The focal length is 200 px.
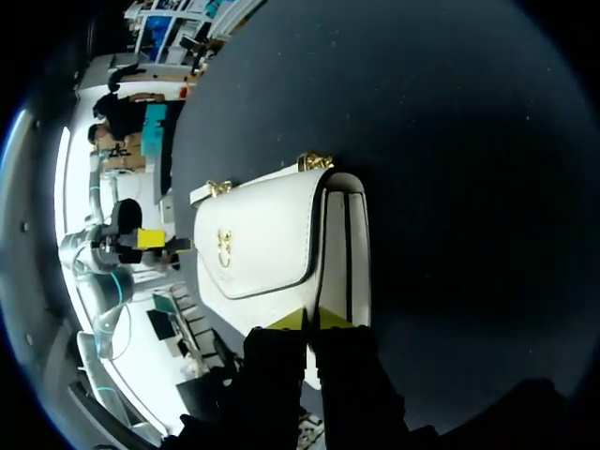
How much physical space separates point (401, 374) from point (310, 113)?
0.716ft

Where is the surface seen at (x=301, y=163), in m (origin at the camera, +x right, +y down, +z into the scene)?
(-0.007, -0.052, 0.142)

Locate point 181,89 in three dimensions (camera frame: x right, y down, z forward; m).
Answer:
(-2.053, -2.283, 2.021)

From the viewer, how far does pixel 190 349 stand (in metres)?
1.986

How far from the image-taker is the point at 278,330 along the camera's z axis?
0.081 m

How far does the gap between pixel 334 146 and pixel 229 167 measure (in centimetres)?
17.2

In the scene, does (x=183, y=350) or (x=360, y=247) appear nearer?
(x=360, y=247)

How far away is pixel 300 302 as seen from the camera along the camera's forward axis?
0.109 m

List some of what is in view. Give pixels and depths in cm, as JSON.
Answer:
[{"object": "white bag", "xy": [272, 244], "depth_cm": 11.4}, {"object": "small gold clasp", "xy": [225, 248], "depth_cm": 15.0}]

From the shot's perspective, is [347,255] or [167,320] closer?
[347,255]

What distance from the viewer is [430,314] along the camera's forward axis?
0.325 ft

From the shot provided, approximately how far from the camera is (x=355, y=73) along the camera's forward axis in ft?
0.347

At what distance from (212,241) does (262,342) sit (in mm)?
122

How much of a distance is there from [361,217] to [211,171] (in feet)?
0.921

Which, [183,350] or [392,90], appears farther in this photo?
[183,350]

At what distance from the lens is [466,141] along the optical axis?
72 mm

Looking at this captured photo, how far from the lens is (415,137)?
9.2 cm

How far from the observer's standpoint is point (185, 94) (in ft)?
6.969
